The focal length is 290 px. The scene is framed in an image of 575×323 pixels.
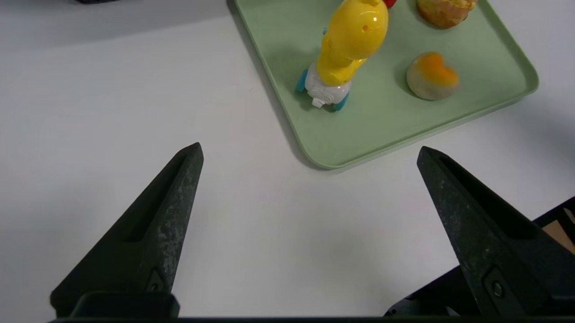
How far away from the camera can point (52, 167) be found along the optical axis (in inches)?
10.06

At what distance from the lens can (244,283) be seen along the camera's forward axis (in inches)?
10.13

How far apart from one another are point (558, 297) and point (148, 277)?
9.5 centimetres

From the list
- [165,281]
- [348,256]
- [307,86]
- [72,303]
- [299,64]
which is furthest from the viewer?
[299,64]

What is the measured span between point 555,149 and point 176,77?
48.8cm

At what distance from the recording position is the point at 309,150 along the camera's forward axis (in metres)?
0.309

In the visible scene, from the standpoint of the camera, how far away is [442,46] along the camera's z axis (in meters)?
0.402

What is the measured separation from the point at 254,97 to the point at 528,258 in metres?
0.283

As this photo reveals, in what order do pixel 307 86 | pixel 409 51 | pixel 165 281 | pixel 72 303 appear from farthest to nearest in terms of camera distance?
pixel 409 51 > pixel 307 86 > pixel 165 281 > pixel 72 303

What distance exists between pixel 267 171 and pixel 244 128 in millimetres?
52

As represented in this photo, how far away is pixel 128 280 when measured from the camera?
6.4cm

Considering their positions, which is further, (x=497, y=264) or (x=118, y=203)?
(x=118, y=203)

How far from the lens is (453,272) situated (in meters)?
0.301

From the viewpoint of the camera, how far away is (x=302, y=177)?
300mm

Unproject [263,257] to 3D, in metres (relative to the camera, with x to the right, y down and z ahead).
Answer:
(-0.022, 0.087, 0.268)

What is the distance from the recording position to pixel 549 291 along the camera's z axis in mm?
64

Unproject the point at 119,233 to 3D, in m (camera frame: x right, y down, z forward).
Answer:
(-0.044, 0.018, 0.076)

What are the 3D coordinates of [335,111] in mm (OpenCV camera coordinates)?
(55, -60, 331)

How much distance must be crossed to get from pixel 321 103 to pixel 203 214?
0.540ft

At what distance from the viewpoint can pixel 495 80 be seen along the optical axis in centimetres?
40.1

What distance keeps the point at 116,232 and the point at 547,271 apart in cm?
10.7

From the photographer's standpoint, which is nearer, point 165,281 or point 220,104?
point 165,281

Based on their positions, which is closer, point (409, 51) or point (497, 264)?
point (497, 264)
